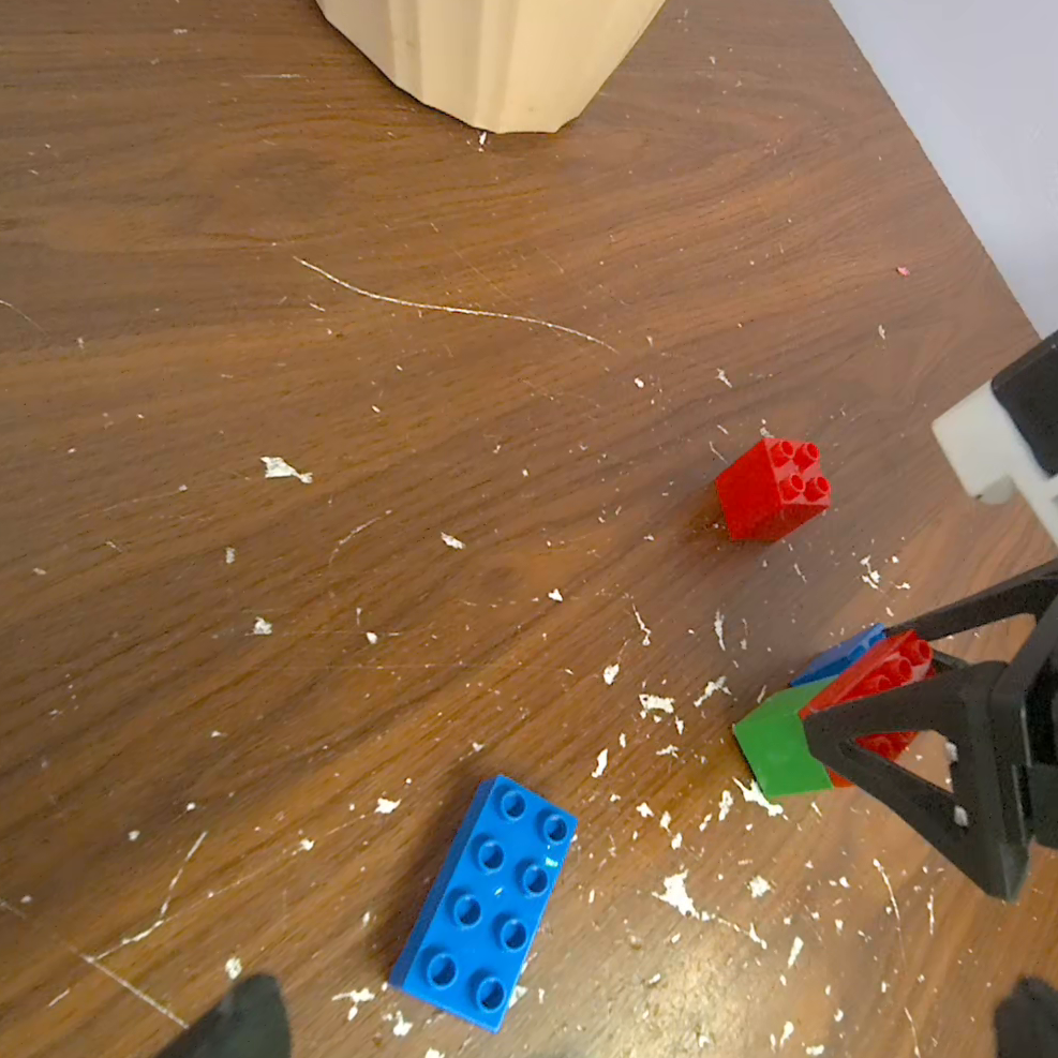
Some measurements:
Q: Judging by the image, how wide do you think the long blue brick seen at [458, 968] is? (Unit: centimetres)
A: Approximately 3 centimetres.
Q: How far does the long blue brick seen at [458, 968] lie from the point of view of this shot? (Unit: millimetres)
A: It's roughly 206 millimetres from the lens.
